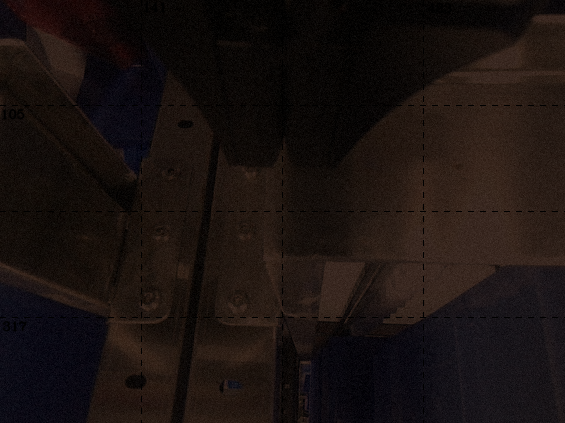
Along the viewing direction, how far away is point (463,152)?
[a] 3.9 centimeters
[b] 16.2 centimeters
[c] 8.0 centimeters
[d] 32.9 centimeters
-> b
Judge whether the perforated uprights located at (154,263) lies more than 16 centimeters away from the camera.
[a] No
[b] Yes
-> b
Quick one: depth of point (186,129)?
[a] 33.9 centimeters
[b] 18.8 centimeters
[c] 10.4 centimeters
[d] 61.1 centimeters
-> a
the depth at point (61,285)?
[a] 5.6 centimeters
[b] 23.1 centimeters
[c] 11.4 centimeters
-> b
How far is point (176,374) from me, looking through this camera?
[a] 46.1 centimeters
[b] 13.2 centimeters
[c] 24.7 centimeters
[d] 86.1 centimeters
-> c
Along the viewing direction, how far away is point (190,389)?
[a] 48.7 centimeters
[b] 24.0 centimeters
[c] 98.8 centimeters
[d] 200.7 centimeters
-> b
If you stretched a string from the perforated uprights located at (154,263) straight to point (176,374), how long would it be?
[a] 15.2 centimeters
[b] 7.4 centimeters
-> b
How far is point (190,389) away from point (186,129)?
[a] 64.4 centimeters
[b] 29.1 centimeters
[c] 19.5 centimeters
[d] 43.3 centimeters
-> c
